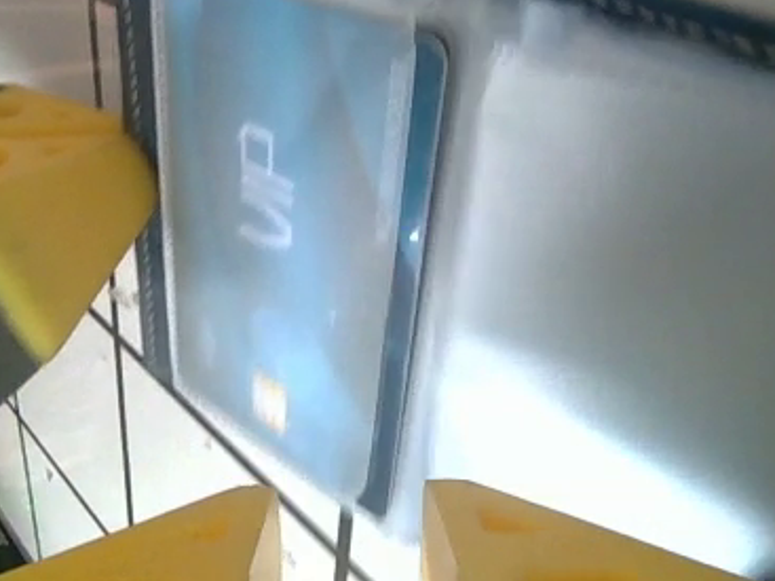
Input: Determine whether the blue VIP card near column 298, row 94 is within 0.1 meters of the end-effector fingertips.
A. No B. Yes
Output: B
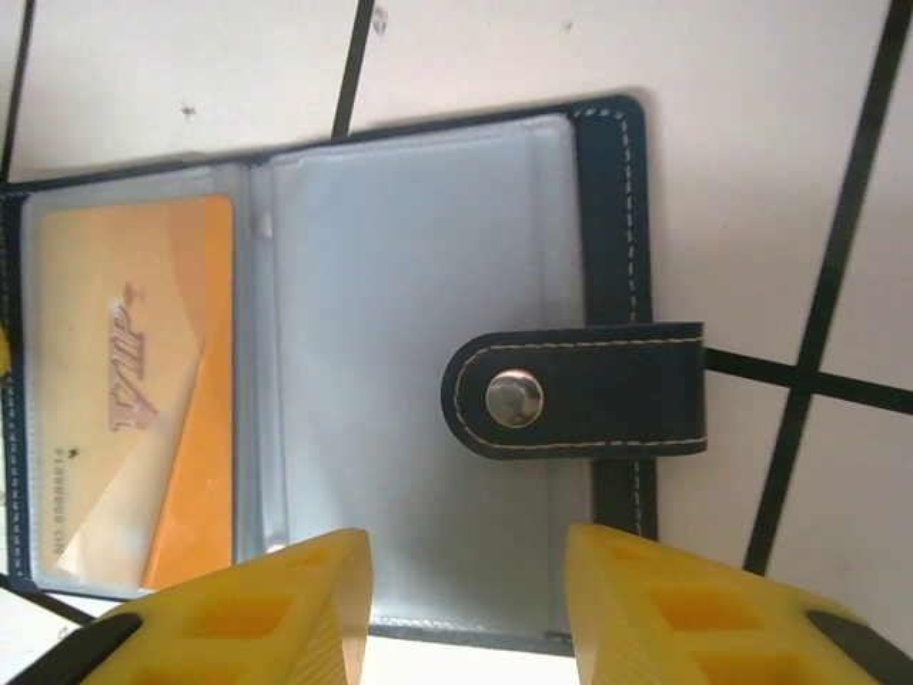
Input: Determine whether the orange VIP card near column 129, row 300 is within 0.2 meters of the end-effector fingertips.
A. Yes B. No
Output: A
